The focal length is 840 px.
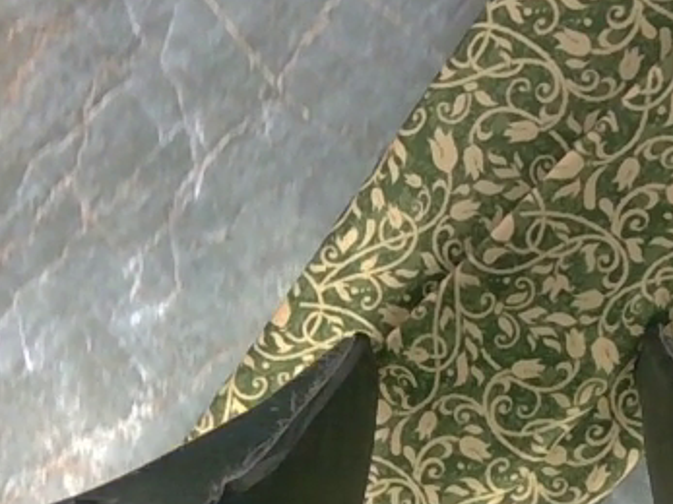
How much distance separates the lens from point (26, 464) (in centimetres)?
19.2

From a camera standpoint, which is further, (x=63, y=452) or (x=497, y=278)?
(x=63, y=452)

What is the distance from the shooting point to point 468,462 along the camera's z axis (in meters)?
0.154

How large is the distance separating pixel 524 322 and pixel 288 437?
61mm

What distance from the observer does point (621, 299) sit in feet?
0.462

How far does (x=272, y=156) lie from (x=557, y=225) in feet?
0.182

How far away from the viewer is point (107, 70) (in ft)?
0.560

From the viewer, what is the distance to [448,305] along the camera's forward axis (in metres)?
0.151

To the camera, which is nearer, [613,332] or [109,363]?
[613,332]

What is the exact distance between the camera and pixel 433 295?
15.1 cm

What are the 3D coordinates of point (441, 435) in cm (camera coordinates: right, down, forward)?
(2.0, 3.4, 15.5)

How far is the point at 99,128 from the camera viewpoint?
173 mm

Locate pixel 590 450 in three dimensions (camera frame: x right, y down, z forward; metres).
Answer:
(0.046, 0.037, 0.148)

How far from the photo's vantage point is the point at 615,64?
0.444ft

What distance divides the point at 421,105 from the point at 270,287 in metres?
0.047

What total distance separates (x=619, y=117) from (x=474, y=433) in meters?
0.063

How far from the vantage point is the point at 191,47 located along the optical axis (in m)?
0.165

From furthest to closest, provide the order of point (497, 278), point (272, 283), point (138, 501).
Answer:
1. point (272, 283)
2. point (497, 278)
3. point (138, 501)

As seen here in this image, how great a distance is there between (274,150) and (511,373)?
6.0 centimetres

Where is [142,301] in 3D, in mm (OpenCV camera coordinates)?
(-37, 10, 177)

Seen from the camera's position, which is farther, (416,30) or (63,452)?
(63,452)

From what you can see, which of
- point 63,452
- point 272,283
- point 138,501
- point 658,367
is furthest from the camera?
point 63,452

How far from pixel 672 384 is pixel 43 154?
127mm
